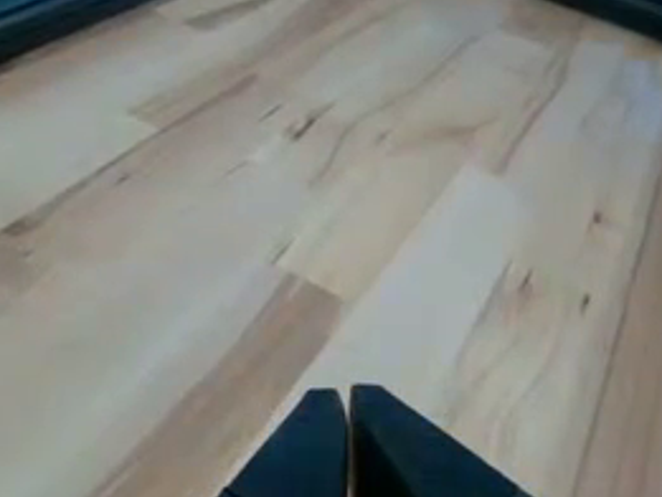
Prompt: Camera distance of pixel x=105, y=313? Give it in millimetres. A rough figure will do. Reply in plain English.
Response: Seen from the camera, pixel x=105, y=313 lies at a depth of 294mm.

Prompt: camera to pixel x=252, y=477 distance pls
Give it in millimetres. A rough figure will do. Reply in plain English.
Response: The range from the camera to pixel x=252, y=477 is 76mm.

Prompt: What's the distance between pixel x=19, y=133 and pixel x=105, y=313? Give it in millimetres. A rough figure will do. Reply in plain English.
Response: The 3D distance between pixel x=19, y=133 and pixel x=105, y=313 comes to 126mm.

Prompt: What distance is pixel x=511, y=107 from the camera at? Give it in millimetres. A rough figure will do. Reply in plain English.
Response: Pixel x=511, y=107 has a depth from the camera of 518mm.

